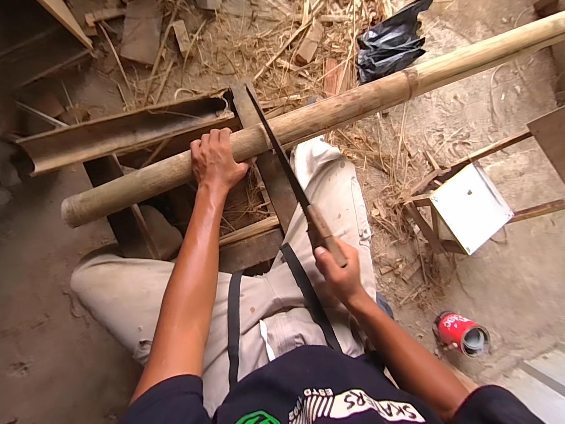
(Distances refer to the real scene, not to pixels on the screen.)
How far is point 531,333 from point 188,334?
1.865 m

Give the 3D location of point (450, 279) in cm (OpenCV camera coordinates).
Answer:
(84.1, 33.9, 121.2)

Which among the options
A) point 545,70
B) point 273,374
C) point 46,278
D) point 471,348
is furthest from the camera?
point 545,70

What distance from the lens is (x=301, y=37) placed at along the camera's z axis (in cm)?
101.7

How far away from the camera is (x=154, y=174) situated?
0.478 meters

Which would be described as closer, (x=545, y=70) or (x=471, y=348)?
(x=471, y=348)

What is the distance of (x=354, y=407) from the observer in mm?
248

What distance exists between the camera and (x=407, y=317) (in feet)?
3.919

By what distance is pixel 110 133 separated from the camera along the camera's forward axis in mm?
528

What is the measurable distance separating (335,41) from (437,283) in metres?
1.222

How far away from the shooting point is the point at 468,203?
3.203 ft

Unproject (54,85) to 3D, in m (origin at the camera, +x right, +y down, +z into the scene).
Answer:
(-0.851, -0.471, 0.902)

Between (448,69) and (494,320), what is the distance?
1393mm

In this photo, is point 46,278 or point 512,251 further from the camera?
point 512,251

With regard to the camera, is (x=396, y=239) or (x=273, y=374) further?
(x=396, y=239)

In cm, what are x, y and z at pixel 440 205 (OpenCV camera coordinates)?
(63.2, -2.5, 96.6)

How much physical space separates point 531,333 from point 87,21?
2.534 meters

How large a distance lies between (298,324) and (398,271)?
0.910m

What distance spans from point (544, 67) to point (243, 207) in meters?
1.635

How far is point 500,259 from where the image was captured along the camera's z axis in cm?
125.0

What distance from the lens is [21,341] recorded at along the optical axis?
3.022 ft

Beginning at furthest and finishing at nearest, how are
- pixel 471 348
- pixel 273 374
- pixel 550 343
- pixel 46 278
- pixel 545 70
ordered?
pixel 550 343
pixel 545 70
pixel 471 348
pixel 46 278
pixel 273 374

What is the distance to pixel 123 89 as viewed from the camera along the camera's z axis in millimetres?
936
